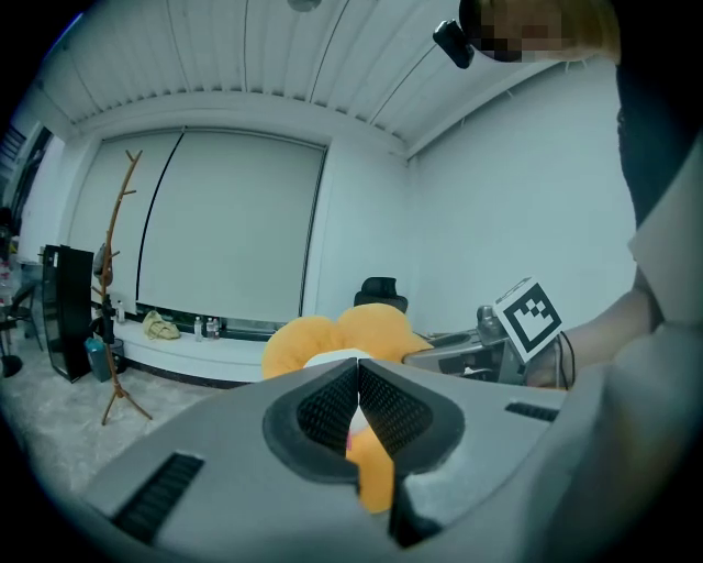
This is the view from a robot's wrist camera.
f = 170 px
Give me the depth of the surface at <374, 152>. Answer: Around 1.62 meters
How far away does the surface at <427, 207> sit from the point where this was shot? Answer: Around 1.55 meters
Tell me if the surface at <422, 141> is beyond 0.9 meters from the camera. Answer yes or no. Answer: Yes
